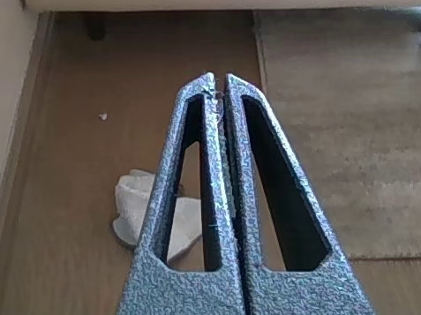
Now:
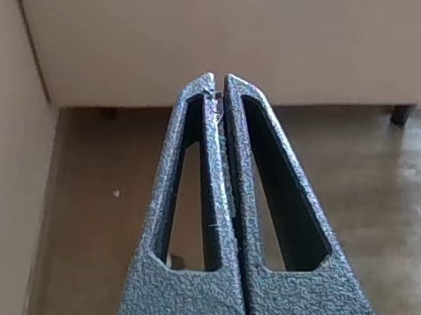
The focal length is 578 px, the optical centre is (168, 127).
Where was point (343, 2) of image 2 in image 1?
out of view
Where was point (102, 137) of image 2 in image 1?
[89, 57]
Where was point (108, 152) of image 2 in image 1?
[95, 72]
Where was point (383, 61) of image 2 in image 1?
out of view
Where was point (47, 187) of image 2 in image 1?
[20, 102]
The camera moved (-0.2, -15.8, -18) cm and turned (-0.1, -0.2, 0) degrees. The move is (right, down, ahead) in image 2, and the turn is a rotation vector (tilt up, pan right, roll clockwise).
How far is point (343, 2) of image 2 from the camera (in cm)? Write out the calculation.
Same point in image 1: out of view, so can't triangulate
Depth by eye ≈ 93.6 cm
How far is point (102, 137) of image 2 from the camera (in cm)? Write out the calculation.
Same point in image 1: (89, 57)
Lens distortion: small
Without the rotation = (89, 57) rotated by (0.1, 0.2, 0) degrees = (91, 56)
Shift in y = 56 − 137 = -81 px
Pixels from centre = 56 − 127 = -71 px
Depth = (focal length × move down − pixels from centre × move ahead) / shift = (578 × (-15.8) − (-71) × (-18)) / (-81) = (-9132.4 − 1278) / (-81) = -10410.4 / (-81) = 128.5 cm
